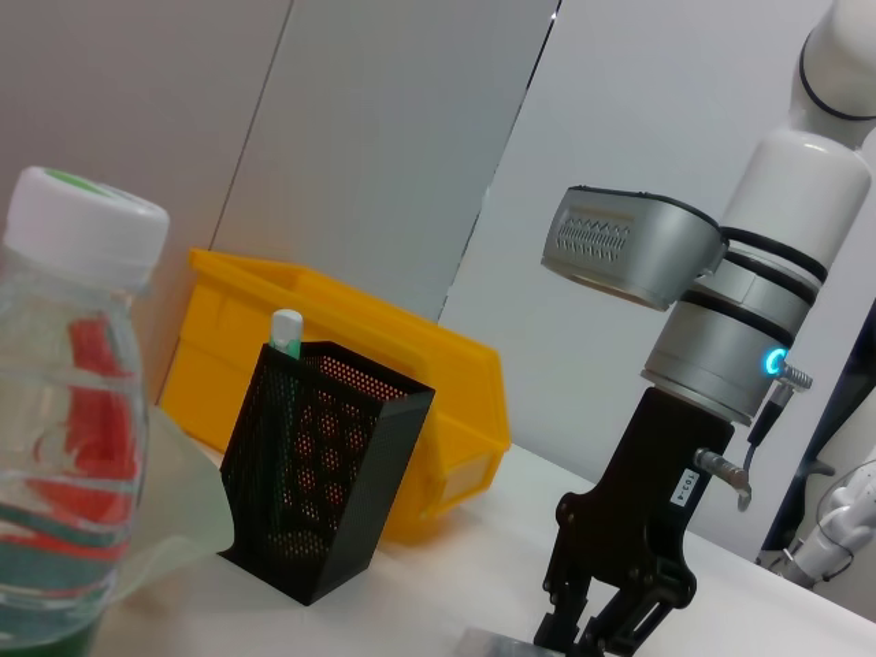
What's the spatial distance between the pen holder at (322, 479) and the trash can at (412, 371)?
10.4 cm.
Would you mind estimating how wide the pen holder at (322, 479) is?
9.4 cm.
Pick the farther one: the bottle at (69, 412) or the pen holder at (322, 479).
The pen holder.
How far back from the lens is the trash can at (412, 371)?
48.3 cm.
